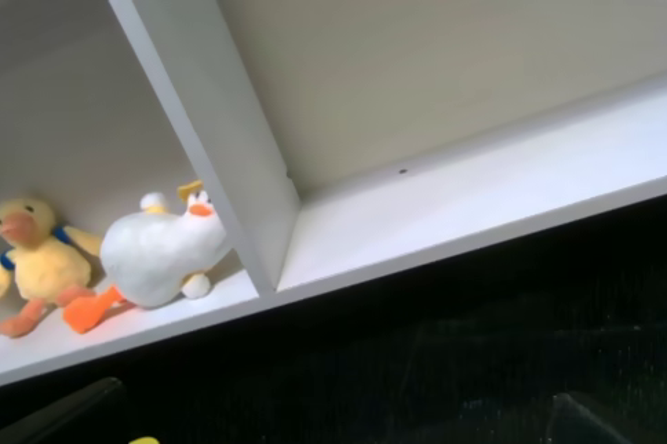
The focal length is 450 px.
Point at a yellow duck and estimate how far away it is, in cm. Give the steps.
Location: (48, 266)
Opposite edges: (35, 326), (49, 205)
Apparent span = sqrt((49 - 35)**2 + (326 - 205)**2) = 122 px
Real span ~ 11.7 cm
Depth = focal length * real span / apparent span = 450 * 11.7 / 122 = 43.2 cm
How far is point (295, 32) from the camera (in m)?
0.416
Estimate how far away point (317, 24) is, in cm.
41.3
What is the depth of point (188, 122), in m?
0.266
